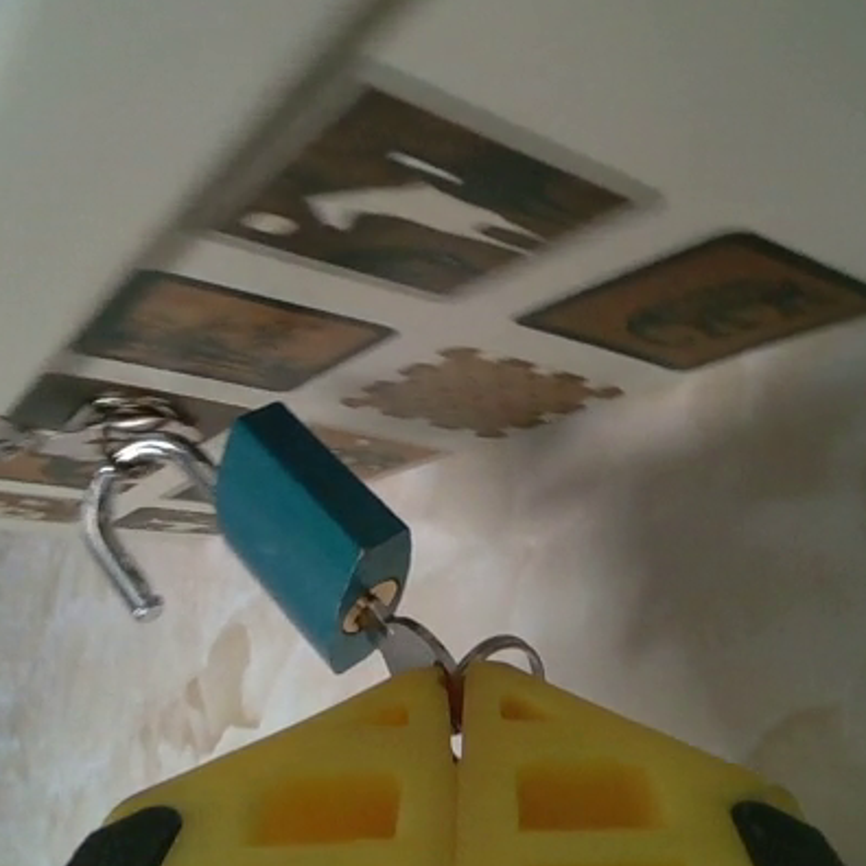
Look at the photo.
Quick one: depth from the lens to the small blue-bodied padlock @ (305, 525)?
roughly 3.8in
